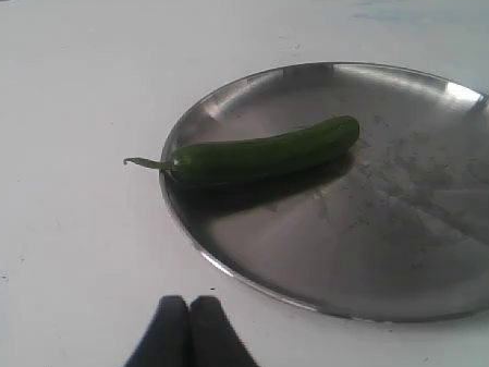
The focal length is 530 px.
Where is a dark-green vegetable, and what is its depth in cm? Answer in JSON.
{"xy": [265, 151], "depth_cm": 35.5}
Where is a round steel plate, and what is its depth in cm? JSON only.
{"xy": [443, 272], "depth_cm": 29.6}
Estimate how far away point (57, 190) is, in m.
0.38
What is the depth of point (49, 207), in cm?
36.2
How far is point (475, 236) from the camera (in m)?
0.31
